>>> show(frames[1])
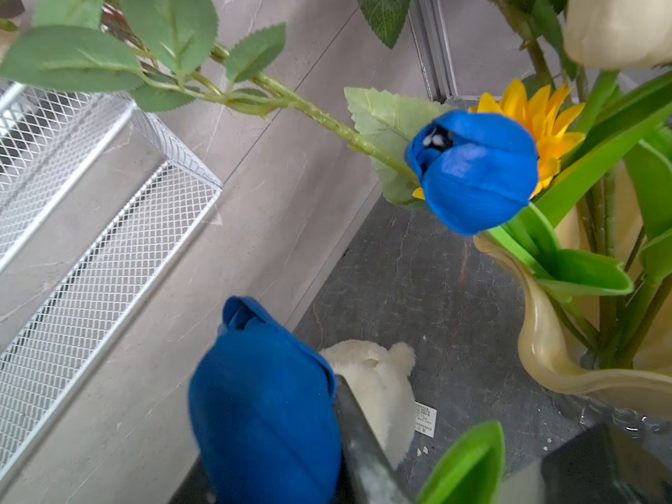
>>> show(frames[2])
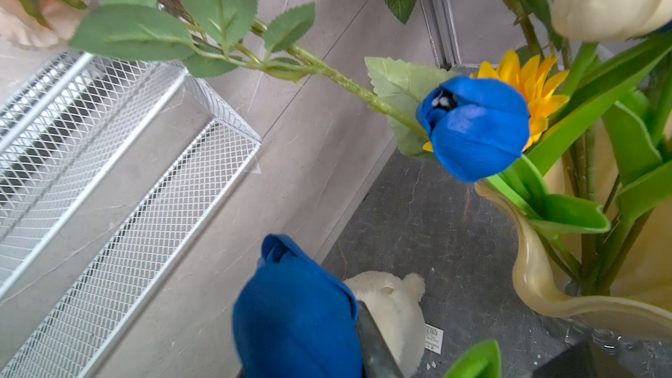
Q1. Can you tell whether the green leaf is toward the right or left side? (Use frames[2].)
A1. left

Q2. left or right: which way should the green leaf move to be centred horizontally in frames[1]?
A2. right

